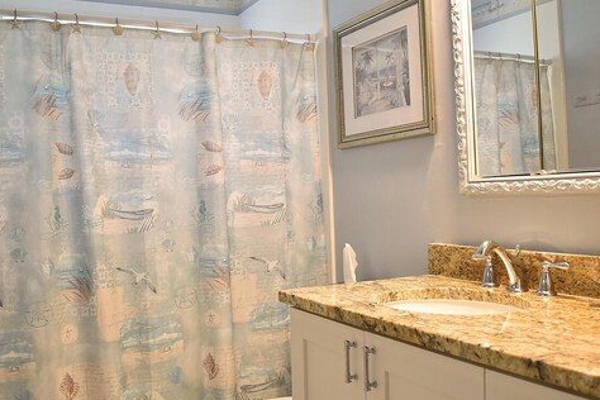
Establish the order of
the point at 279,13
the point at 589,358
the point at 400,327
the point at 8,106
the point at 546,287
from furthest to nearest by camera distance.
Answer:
the point at 279,13, the point at 8,106, the point at 546,287, the point at 400,327, the point at 589,358

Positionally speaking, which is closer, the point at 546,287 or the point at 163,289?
the point at 546,287

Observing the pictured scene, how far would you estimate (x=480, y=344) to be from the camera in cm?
110

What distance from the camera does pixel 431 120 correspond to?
2049 millimetres

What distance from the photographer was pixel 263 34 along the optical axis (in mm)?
2655

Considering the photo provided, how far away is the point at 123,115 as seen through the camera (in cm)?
243

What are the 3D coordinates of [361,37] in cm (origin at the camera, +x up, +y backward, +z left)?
(64, -242, -24)

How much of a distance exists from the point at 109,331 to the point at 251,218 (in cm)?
72

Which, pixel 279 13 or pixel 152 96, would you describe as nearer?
pixel 152 96

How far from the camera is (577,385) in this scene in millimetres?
913

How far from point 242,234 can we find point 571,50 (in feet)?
4.93

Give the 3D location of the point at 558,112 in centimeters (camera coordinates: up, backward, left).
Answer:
(23, -161, -68)

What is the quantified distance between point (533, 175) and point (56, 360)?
5.98ft

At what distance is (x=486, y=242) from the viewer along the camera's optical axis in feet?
5.61

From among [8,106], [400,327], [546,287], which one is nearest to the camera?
[400,327]

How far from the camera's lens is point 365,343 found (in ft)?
4.70

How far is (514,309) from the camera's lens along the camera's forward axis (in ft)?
5.04

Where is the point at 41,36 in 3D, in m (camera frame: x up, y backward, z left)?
(0.61, -2.32, 0.97)

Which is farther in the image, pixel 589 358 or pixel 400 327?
pixel 400 327

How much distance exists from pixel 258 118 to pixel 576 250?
1.48 m

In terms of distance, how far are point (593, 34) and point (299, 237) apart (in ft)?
5.02

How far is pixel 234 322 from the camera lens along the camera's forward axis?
261 cm

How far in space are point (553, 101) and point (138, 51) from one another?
1598 millimetres
